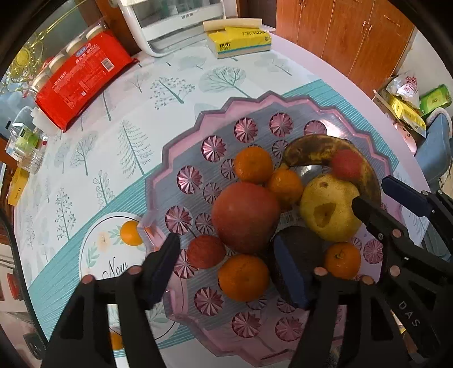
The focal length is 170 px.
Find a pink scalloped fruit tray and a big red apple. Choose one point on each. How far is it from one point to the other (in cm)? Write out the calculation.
Pink scalloped fruit tray: at (181, 147), depth ≈ 16.3 cm
Big red apple: at (245, 216), depth ≈ 13.9 cm
Difference across the image ≈ 8.7 cm
Depth difference = 16.3 − 13.9 = 2.4 cm
Straight-line distance = √(difference across the image² + depth difference²) = √(8.7² + 2.4²) = 9.0 cm
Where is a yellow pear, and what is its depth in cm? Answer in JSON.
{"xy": [328, 209], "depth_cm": 13.8}
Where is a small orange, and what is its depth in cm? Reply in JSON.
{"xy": [130, 233], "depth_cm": 18.1}
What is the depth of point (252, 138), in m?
0.191
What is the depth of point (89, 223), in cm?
21.9
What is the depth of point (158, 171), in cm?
15.3
